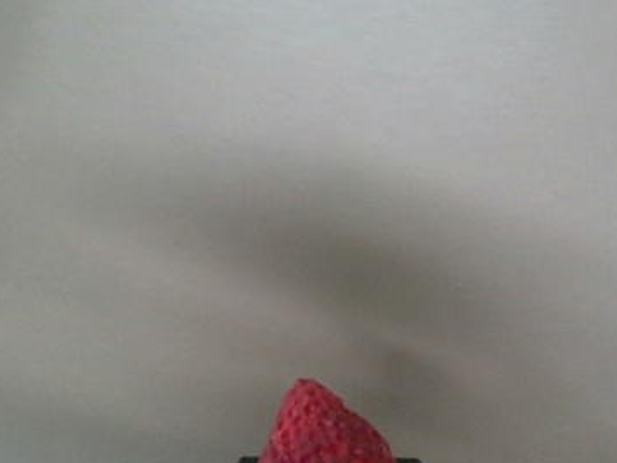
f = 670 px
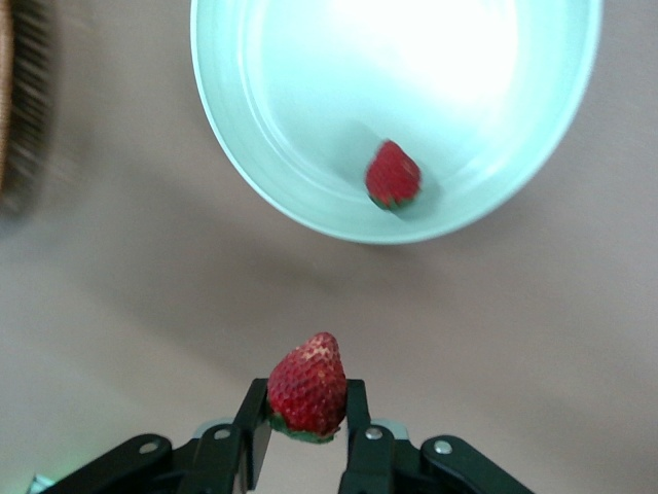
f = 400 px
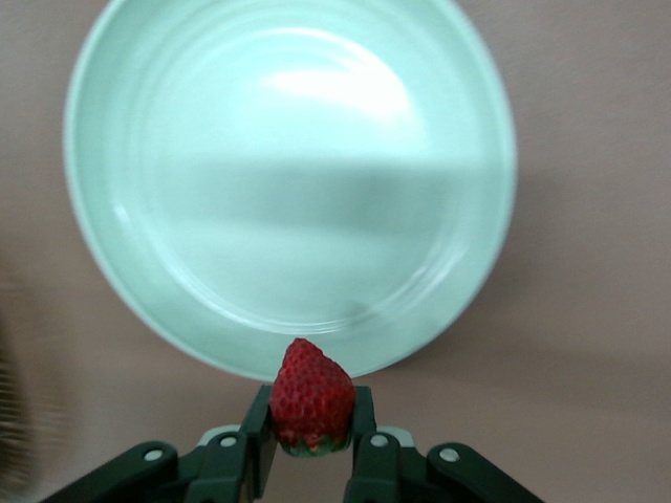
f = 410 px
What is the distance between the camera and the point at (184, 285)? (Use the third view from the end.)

That's 10.8 inches.

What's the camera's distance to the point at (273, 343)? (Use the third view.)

8.5 inches.

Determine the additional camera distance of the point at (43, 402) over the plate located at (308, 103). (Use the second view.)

It's 6.6 inches deeper.

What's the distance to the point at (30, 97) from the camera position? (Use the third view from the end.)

10.4 inches.

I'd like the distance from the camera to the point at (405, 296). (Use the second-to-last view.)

Maybe 10.8 inches.

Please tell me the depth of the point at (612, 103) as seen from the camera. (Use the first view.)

9.7 inches from the camera.

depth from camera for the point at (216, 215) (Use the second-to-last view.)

10.9 inches from the camera.

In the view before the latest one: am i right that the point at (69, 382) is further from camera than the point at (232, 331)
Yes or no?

Yes

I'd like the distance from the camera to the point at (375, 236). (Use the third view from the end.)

Depth: 10.4 inches.

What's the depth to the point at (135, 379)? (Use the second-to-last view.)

Looks like 14.2 inches.

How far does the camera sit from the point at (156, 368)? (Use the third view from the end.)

The point at (156, 368) sits about 11.1 inches away.

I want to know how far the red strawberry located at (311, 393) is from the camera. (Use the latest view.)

Approximately 5.2 inches.

